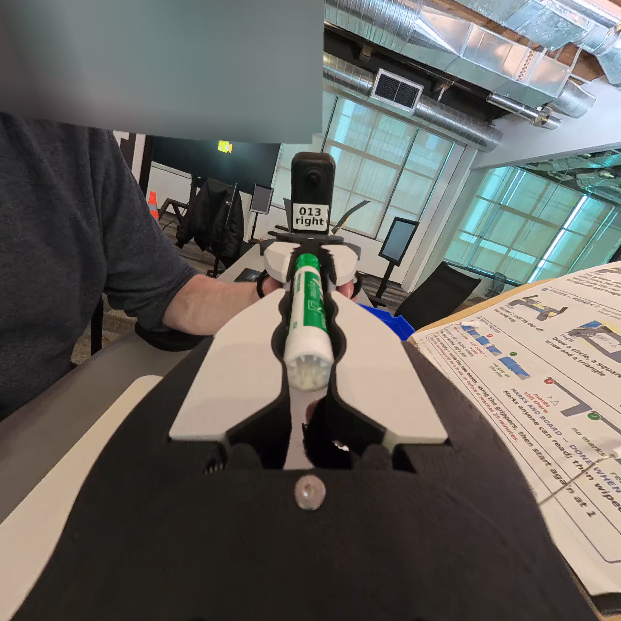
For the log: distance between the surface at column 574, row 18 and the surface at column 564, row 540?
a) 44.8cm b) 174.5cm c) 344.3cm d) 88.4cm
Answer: c)
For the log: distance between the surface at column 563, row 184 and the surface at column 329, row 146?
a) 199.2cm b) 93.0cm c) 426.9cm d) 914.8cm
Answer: c)
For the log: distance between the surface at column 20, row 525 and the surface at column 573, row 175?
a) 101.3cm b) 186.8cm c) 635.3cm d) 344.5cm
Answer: c)
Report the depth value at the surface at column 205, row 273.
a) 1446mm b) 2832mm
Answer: b)
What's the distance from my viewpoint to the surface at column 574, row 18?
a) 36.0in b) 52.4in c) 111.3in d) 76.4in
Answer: d)
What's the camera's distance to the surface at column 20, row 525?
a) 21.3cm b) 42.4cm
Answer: a)
